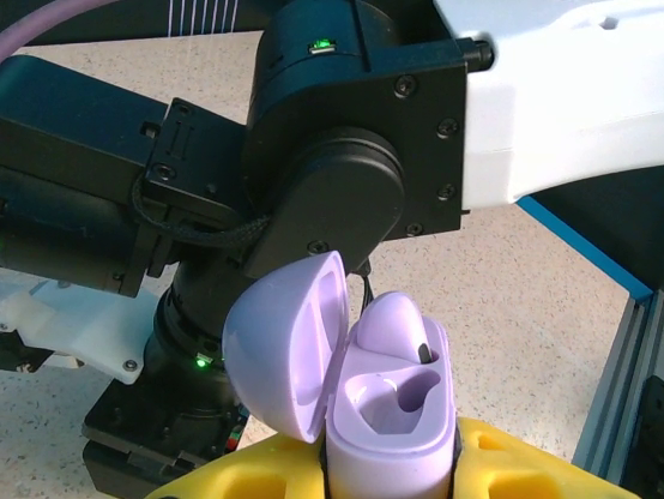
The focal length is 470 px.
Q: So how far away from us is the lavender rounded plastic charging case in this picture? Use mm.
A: From the viewpoint of this photo, the lavender rounded plastic charging case is 79 millimeters away.
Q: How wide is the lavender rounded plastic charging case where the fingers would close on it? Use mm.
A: Width-wise, the lavender rounded plastic charging case comes in at 45 millimeters.
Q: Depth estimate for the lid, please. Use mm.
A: The camera is separated from the lid by 68 millimeters.
